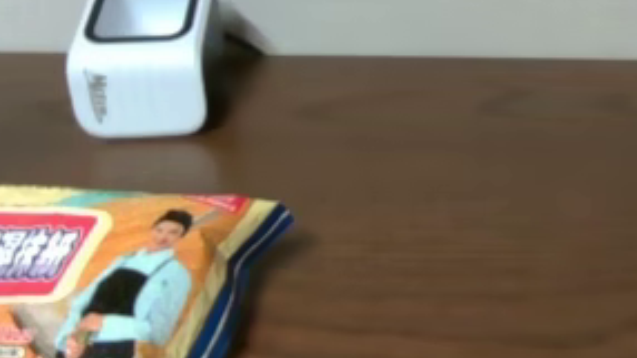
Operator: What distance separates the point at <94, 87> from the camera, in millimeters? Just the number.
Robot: 504
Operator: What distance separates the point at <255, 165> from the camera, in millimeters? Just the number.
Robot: 480
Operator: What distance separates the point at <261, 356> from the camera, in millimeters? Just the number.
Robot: 337
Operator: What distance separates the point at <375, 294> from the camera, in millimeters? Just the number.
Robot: 363
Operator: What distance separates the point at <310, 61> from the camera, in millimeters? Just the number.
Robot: 619
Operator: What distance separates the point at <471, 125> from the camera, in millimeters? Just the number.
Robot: 499
